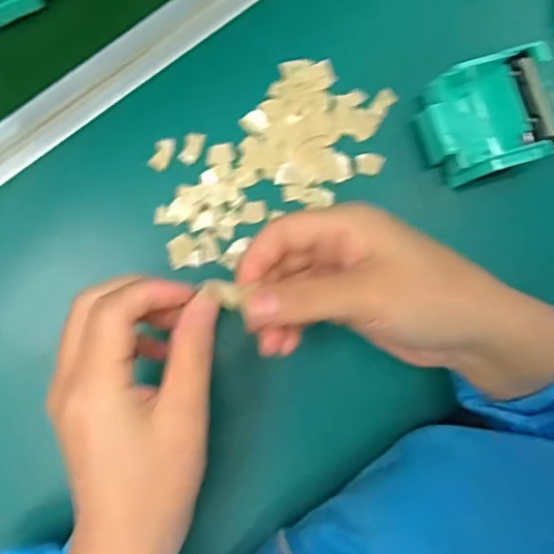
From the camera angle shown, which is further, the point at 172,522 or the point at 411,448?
the point at 411,448

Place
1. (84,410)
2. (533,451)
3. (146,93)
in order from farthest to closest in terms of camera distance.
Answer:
1. (146,93)
2. (533,451)
3. (84,410)

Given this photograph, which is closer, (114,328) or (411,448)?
(114,328)

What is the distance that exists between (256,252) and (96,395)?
0.103 m

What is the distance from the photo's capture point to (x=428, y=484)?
0.322 meters

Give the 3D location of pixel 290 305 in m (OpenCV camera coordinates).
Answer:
(0.006, 0.013, 0.300)

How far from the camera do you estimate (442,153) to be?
1.319 ft

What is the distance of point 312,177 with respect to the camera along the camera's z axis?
415 millimetres

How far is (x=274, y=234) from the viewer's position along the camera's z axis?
0.314 meters

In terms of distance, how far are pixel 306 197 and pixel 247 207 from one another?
4.0 centimetres

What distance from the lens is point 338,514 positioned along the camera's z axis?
329 mm

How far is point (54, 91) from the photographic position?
410 mm

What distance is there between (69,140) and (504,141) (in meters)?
0.291

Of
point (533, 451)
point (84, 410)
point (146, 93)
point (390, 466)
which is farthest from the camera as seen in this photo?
point (146, 93)

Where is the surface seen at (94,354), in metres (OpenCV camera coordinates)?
(-0.081, 0.034, 0.273)

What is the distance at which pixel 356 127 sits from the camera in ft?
1.376

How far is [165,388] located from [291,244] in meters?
0.095

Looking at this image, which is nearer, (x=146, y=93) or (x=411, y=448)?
(x=411, y=448)

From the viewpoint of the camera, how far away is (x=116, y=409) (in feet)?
0.887

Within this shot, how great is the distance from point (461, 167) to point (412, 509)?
21.0cm

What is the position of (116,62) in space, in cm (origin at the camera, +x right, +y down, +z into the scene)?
(-11.2, -15.0, 41.5)

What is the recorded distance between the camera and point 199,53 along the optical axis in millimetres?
419

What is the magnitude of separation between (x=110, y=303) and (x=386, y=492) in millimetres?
171
